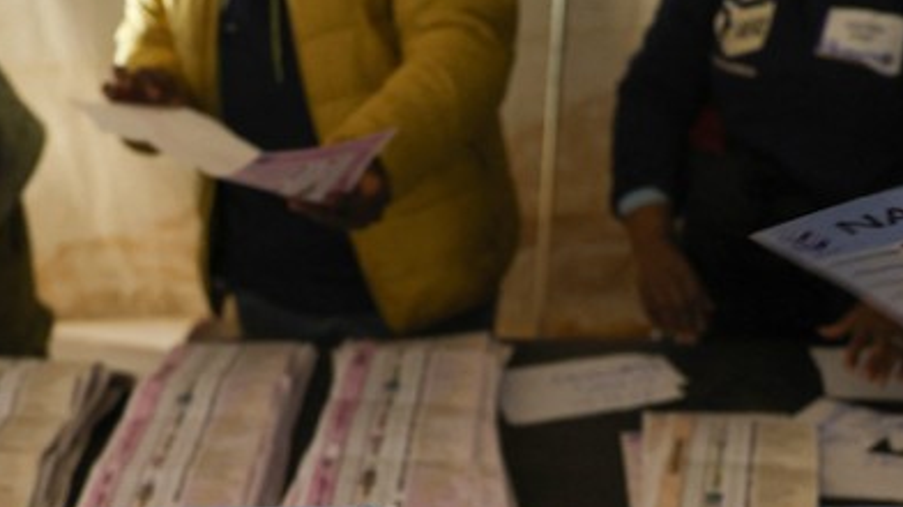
1. distance camera the pink ballot paper at x=240, y=153
(Unit: feet)
Somewhere near 5.4 ft.
